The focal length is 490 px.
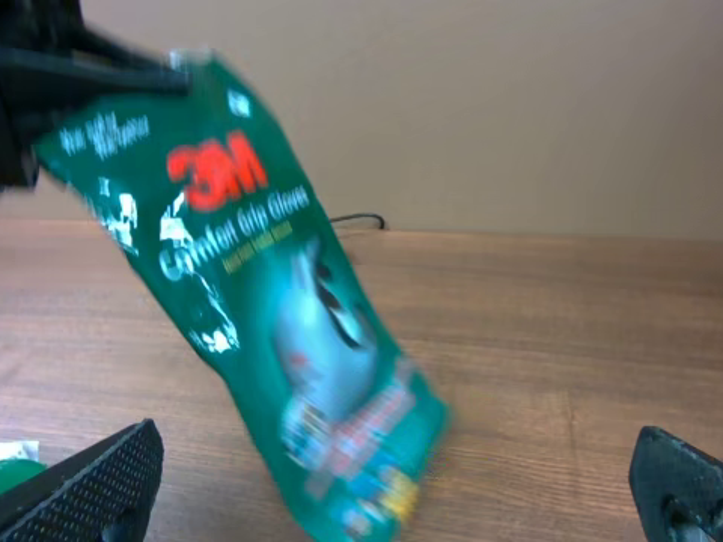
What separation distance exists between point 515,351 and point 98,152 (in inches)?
12.68

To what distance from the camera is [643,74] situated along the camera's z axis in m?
0.48

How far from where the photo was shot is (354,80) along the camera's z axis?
1.802 feet

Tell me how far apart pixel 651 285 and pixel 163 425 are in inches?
17.85

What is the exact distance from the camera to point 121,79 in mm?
213

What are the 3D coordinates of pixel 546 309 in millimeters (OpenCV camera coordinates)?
(172, 36, 444)

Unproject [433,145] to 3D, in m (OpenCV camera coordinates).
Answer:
(0.084, -0.147, 0.565)

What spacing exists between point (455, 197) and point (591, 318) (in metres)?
0.23

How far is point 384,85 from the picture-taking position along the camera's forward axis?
544mm

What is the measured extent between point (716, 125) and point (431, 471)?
18.55 inches

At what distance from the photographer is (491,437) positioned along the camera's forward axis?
318 millimetres

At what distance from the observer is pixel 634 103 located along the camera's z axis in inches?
19.43

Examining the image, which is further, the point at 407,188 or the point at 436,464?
the point at 407,188

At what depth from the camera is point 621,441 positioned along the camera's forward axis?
304 millimetres

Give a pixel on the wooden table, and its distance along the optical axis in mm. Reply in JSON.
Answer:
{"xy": [642, 347], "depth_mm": 386}

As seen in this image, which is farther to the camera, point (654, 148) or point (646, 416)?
point (654, 148)

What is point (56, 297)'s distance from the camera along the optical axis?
532 mm

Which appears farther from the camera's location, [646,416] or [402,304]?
[402,304]
